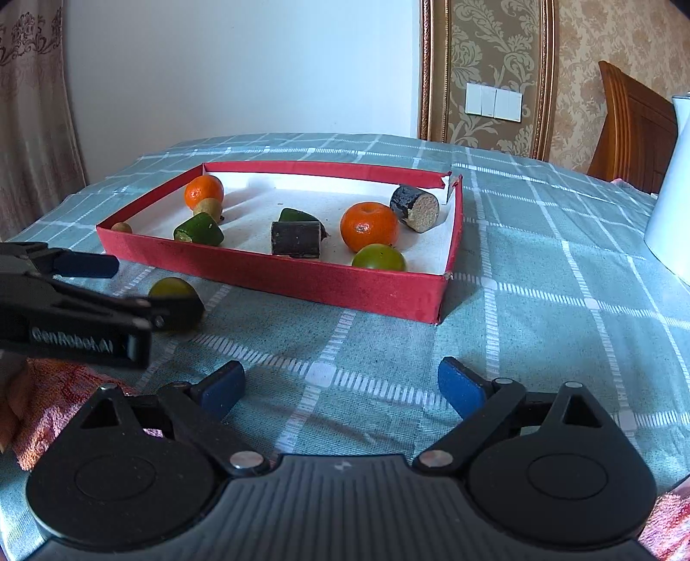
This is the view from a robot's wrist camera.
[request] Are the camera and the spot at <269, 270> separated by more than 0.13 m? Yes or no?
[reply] Yes
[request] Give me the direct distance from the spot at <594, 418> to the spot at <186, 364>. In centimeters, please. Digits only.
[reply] 18.6
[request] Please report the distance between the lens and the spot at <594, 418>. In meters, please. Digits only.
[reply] 0.061
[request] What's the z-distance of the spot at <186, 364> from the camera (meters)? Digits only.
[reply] 0.163
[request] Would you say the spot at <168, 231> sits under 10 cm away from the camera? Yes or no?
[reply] No
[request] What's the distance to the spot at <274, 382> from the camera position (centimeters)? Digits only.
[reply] 15.6
